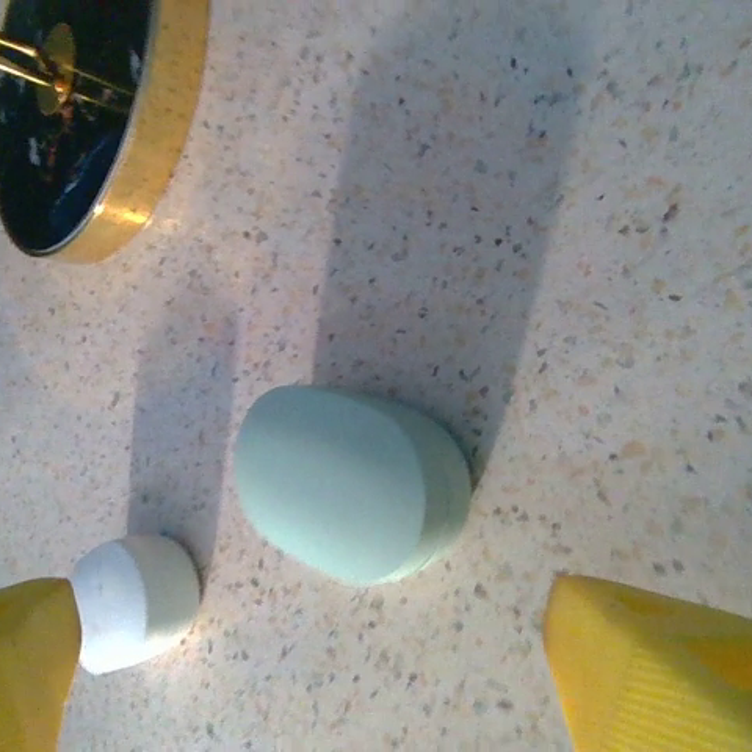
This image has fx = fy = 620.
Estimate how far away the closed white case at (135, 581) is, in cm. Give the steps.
True span: about 4.0 cm
Endpoints: (130, 536), (144, 660)
Span in pixels = sqrt((144 - 130)^2 + (660 - 536)^2) = 125 px
Distance from the camera = focal length * true span / span in pixels = 620 * 4.0 / 125 = 19.8 cm
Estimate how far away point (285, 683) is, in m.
0.18
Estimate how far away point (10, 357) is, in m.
0.33
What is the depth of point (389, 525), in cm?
12.5
